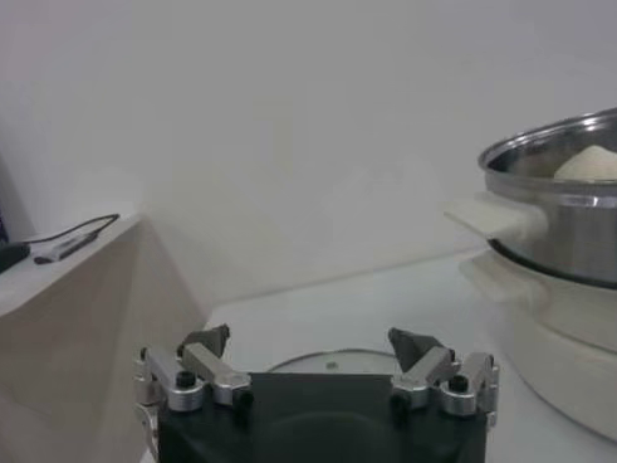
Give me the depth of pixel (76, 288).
0.770 meters
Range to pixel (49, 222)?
0.734 meters
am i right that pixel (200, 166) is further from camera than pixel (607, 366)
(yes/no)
yes
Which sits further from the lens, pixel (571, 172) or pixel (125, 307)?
pixel (125, 307)
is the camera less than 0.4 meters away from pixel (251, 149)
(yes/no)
no
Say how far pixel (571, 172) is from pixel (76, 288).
0.806 meters
